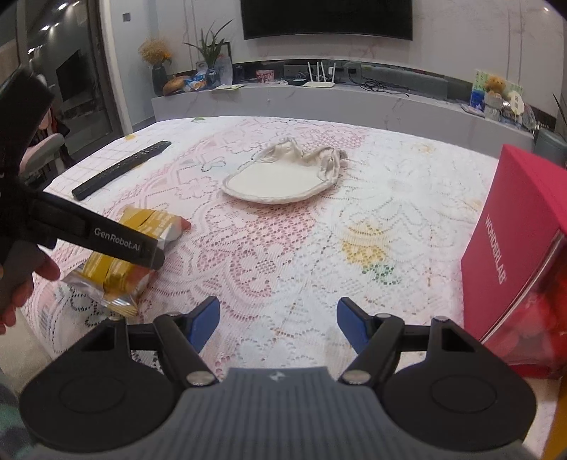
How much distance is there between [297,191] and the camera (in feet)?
0.971

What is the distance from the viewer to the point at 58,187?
1.320 ft

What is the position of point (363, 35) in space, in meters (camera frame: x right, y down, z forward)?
(0.503, -1.253, 1.203)

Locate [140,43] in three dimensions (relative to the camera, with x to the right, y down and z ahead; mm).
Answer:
(-1281, -1801, 1662)

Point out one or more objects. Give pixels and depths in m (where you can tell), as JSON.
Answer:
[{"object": "table", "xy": [408, 184], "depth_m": 0.297}, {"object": "red box", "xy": [514, 248]}]

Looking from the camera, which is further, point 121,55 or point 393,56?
point 121,55

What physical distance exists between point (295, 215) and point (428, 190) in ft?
0.556

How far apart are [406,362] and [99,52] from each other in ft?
9.339

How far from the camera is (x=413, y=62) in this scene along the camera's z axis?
1185 mm

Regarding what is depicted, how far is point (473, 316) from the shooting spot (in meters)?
0.139

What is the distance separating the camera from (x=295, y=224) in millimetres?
256

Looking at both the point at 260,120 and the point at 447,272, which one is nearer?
the point at 447,272

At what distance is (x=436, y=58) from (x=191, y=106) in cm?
178.8

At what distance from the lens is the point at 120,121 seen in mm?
1972

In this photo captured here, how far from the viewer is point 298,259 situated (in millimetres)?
221

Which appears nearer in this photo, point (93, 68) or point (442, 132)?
point (442, 132)

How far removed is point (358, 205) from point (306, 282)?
0.380ft

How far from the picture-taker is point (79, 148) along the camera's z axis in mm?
1823
